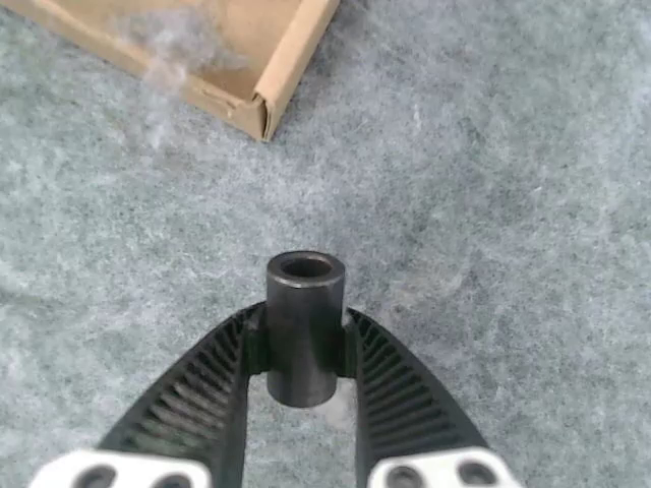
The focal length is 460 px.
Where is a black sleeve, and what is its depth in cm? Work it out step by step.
Position in the image: (302, 306)
Edge pixels: (302, 407), (306, 250)
Apparent size = √((306 - 302)² + (407 - 250)²) = 157 px
True size ≈ 4.1 cm
Distance = focal length × true size / apparent size = 460 × 4.1 / 157 = 12.0 cm
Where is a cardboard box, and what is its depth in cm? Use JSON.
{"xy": [267, 103], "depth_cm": 11.3}
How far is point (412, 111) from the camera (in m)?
0.16
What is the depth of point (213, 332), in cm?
11.2
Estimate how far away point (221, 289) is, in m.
0.15
